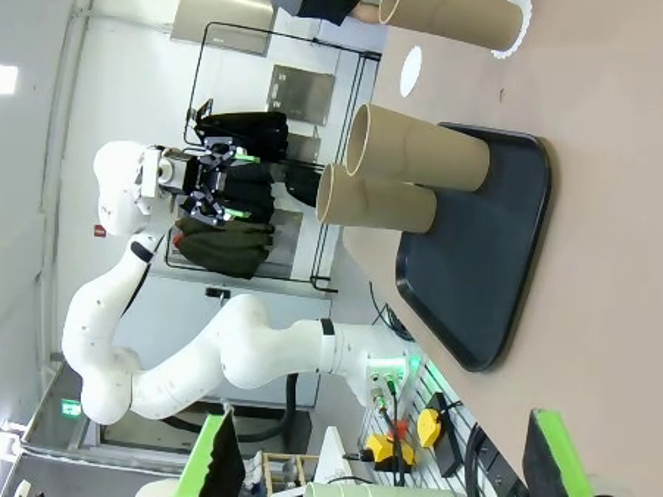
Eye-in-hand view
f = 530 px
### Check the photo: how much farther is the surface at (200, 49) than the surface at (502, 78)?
3.39 m.

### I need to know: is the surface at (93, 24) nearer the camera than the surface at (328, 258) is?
Yes.

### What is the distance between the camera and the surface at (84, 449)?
3.97 m.

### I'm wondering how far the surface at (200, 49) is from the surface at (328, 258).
2.09 m.

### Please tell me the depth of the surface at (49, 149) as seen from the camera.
3.71 m.

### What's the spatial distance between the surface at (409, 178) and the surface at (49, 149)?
3.91 m.

